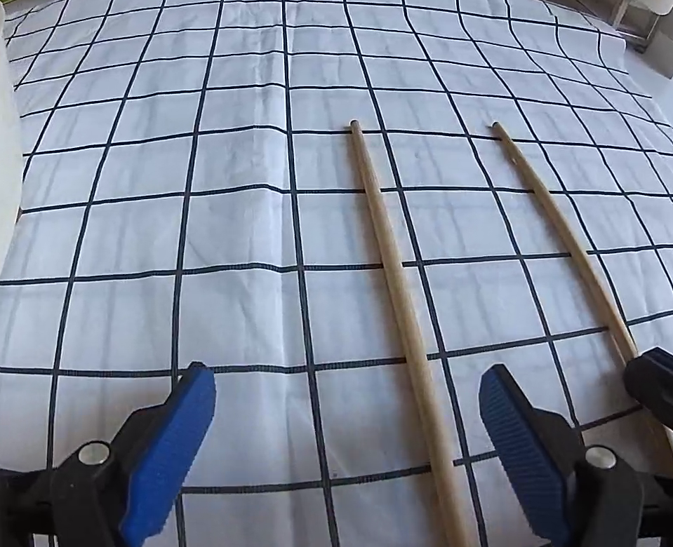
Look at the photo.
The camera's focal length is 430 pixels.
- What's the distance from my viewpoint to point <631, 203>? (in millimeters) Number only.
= 203
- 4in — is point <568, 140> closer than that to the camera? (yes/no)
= no
